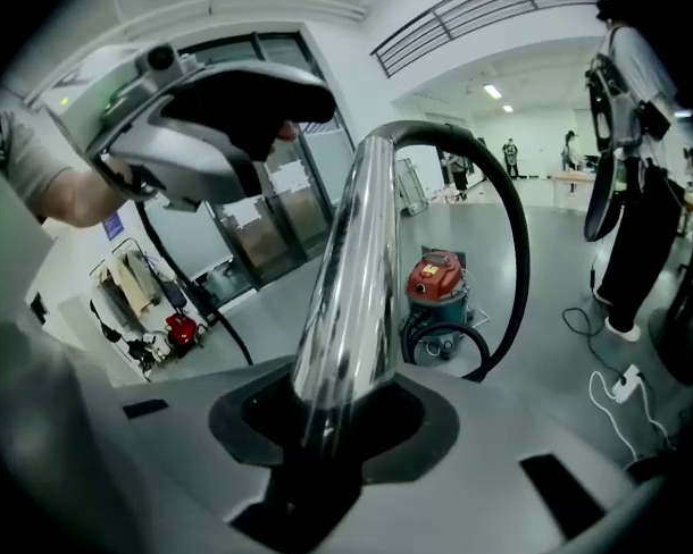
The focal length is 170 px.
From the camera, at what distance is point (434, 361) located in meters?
0.810

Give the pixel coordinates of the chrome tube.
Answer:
(347, 286)

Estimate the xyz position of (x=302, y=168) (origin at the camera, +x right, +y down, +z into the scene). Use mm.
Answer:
(-679, -1731, 2417)

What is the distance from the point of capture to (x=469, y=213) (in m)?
2.408

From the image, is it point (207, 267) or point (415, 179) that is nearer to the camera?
point (207, 267)

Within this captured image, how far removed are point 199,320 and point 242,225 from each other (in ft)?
4.939

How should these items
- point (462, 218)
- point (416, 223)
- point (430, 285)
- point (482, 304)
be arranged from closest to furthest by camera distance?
1. point (430, 285)
2. point (482, 304)
3. point (462, 218)
4. point (416, 223)

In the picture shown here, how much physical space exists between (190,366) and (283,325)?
48.14 inches

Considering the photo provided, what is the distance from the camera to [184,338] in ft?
4.776

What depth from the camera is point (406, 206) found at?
3262 mm

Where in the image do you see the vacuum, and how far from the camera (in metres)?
(439, 284), 0.712 metres

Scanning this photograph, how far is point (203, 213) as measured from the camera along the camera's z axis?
186.4 centimetres

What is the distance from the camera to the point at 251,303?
2.173 m

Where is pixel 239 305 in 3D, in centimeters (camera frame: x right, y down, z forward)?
(-156.0, 42.9, 223.3)

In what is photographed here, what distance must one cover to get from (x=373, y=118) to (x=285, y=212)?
239.4cm

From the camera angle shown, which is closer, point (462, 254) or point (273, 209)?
point (462, 254)

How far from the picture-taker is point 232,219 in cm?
206.8

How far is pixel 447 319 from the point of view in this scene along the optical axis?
0.762 metres

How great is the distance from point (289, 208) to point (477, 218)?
285.6cm
